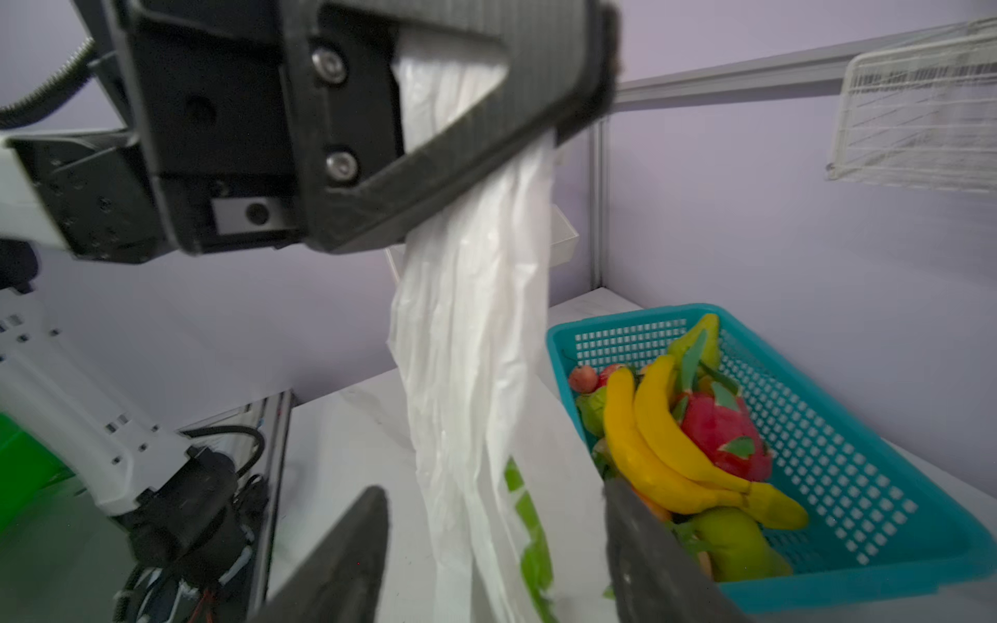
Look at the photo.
> find the forward offset of the dragon fruit at (718,427) from the fingertips along the tool axis
Give it in inches. Spell it out.
eight inches
> Is the dragon fruit at (718,427) to the gripper's left or to its right?
right
> In the left-right direction, how far is the teal basket at (863,486) from the fingers in inches? Spell it out.
thirteen inches right
> In the wrist cam view, is the green pear at (738,544) up or down from where the gripper points, and by how much in inches? Spell it out.
eight inches down
> If I wanted my jaws lined up with the green pear at (738,544), how far would I slide sideways in inches? Spell it out.
eight inches right
